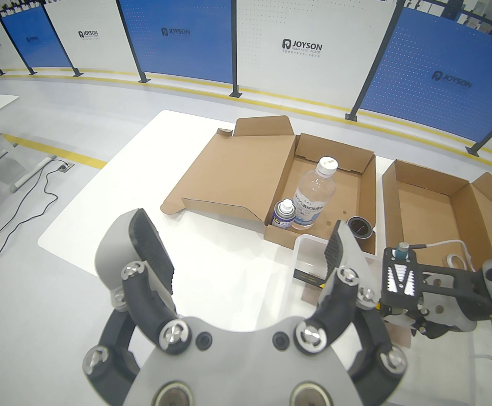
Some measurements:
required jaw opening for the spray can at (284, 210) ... 40 mm
